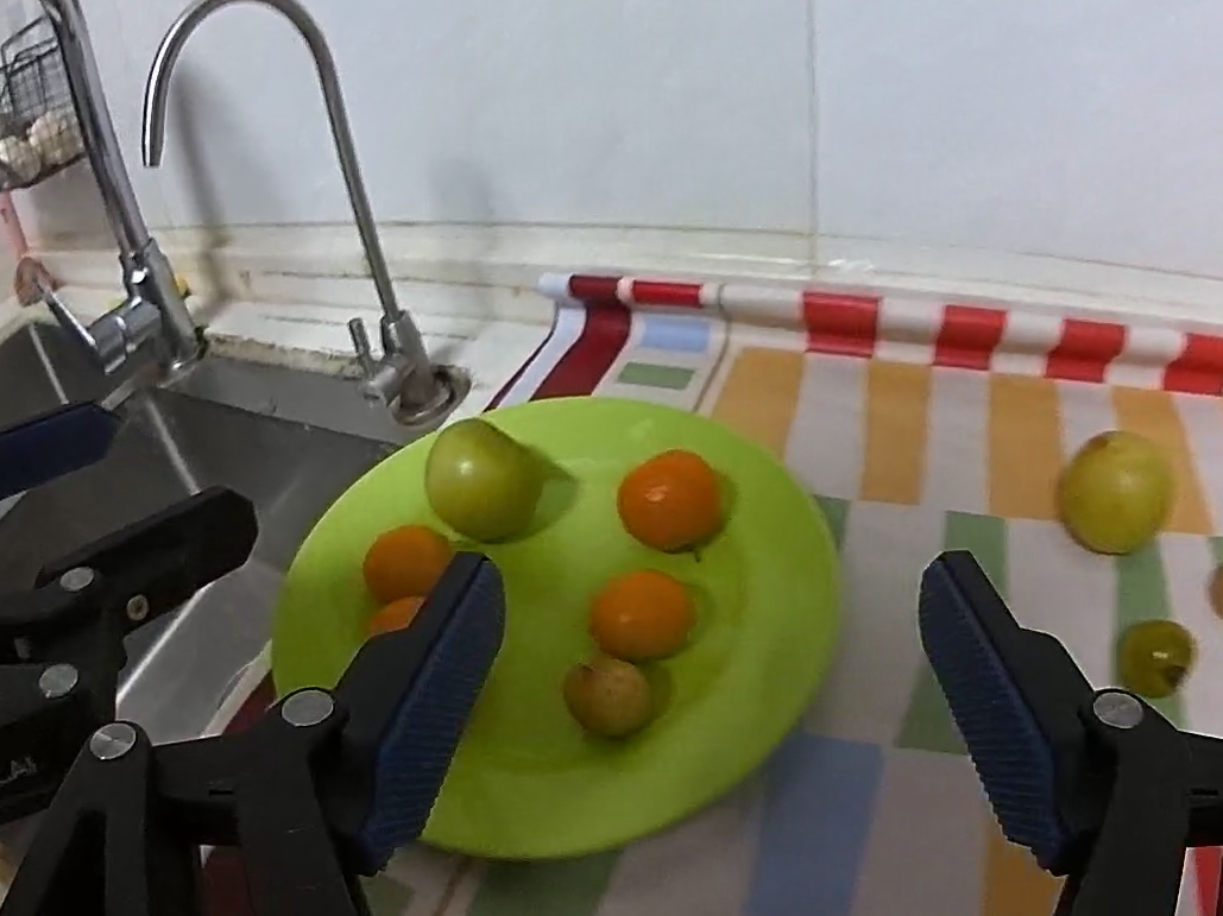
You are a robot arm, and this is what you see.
Laying a cloth over one half of the frame, left or right, which half leaves the large yellow-green fruit @ (1114,490) uncovered?
left

If a scanner swept across the photo starting from its right edge, which would it reach first, the green apple @ (479,479) or the large yellow-green fruit @ (1114,490)?
the large yellow-green fruit

A speaker who always confuses left and right asks for 'the left one' of the orange @ (672,496) and the green apple @ (479,479) in this picture. Which do they actually want, the orange @ (672,496) or the green apple @ (479,479)?
the orange

